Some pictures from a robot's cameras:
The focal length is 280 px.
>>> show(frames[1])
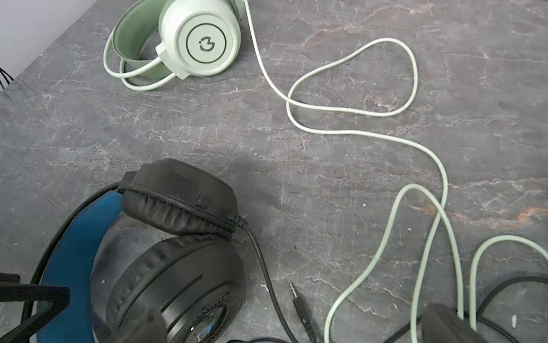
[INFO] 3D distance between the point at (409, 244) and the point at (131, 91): 42.6 cm
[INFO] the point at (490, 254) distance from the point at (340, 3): 37.2 cm
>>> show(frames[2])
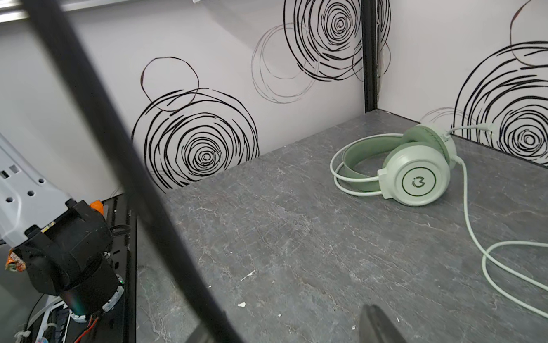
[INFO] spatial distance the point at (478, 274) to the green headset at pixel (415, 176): 14.9 cm
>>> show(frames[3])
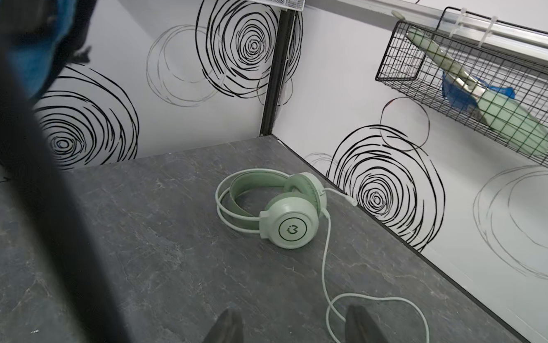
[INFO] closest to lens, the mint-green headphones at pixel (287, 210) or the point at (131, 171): the mint-green headphones at pixel (287, 210)
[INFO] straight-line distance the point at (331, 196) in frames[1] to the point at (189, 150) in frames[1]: 18.9 cm
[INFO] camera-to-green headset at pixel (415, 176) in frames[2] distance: 42.7 cm
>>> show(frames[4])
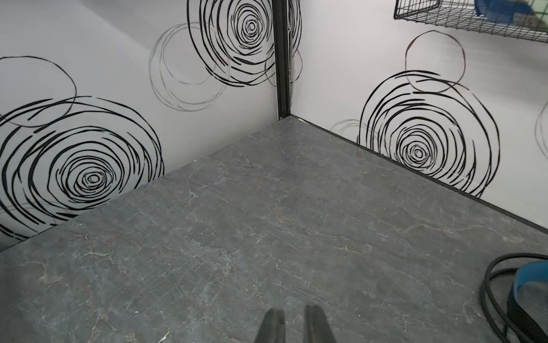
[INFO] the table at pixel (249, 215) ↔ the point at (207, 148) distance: 31.4 cm
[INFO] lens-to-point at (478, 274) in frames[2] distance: 34.1 cm
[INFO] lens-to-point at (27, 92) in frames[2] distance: 55.9 cm
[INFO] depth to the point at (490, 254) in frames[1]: 23.4 cm
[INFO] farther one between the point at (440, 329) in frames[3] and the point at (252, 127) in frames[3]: the point at (252, 127) in frames[3]
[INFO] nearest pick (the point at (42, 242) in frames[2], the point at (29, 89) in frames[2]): the point at (42, 242) in frames[2]
